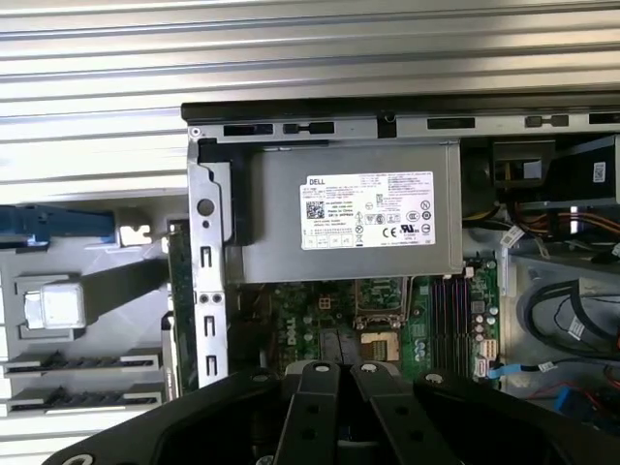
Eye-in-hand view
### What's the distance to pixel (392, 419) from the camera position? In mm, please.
86 millimeters

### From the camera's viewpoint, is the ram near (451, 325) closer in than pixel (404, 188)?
No

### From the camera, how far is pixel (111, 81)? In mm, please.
369 millimeters

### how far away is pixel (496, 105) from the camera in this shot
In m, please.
0.210 meters

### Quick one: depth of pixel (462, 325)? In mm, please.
365 millimeters

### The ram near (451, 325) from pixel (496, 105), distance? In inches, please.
8.8 inches

